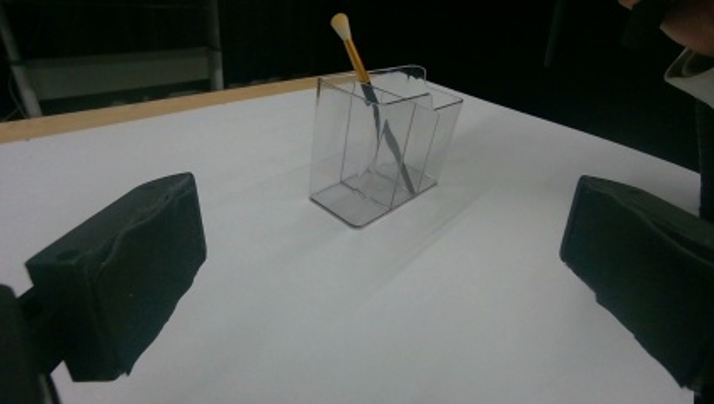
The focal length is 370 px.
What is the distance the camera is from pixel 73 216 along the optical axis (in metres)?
0.257

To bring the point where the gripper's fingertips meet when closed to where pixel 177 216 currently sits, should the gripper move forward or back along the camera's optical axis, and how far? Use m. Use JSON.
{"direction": "back", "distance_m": 0.036}

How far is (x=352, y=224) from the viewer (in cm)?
29.1

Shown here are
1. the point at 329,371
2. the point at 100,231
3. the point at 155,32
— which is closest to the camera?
the point at 100,231

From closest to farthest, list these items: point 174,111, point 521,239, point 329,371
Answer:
point 329,371 < point 521,239 < point 174,111

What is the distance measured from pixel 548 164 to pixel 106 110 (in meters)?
0.553

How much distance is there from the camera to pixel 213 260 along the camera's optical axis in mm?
239

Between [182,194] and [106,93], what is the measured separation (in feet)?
6.011

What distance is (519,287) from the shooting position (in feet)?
0.850

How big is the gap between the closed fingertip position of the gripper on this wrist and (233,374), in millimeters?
129

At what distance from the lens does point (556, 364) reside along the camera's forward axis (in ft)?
0.681

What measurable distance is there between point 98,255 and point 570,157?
548 mm

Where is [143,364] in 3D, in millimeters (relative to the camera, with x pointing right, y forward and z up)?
(-103, 175, -78)

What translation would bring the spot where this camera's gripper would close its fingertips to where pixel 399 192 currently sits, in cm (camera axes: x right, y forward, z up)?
(3.2, 20.4, 0.4)

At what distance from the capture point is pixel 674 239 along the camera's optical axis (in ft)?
0.200

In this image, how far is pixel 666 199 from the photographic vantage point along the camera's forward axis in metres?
0.417

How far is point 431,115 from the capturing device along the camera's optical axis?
0.287 meters

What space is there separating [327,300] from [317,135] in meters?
0.126

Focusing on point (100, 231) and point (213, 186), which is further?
point (213, 186)

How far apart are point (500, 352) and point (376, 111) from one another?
16.4 cm

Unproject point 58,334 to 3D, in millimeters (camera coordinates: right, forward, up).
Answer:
(-44, 53, -19)

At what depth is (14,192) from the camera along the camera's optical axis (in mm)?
269

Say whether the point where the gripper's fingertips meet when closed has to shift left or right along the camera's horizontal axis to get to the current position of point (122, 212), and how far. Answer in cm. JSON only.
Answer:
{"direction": "left", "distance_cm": 4.6}

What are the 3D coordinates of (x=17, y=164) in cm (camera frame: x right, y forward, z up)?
(-28.1, 30.0, 3.2)

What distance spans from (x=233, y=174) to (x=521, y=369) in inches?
10.68

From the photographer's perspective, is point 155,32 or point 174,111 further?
point 155,32

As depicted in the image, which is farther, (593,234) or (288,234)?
(288,234)
